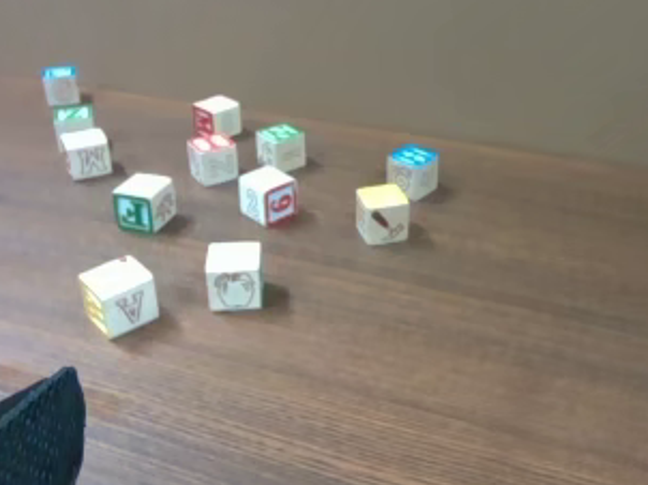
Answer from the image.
> Would the cream cube seen at (x=119, y=282) turn out too wide for fingers spreading to 0.6 inches?
yep
> Which direction must the cream cube seen at (x=119, y=282) be moved, horizontally, to be centred in the photograph?
right
